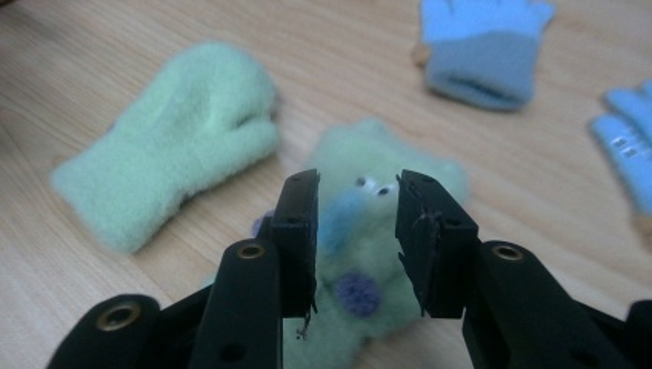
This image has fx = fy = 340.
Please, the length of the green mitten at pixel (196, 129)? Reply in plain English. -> Roughly 10.8 cm.
